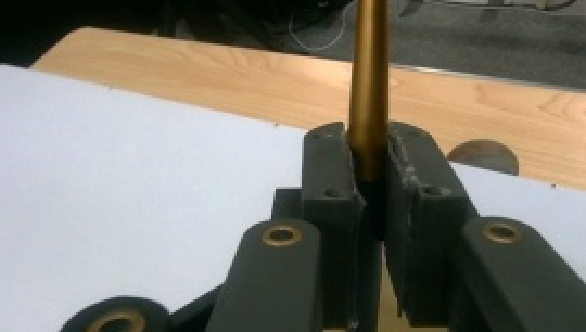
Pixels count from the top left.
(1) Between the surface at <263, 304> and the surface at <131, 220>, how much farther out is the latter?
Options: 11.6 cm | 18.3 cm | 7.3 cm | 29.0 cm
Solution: 29.0 cm
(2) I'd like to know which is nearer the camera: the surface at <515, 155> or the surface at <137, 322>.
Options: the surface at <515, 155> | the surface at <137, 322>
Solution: the surface at <137, 322>
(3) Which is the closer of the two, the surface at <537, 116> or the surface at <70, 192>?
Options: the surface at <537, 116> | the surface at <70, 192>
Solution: the surface at <537, 116>
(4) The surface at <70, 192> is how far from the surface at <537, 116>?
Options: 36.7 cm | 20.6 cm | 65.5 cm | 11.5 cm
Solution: 36.7 cm
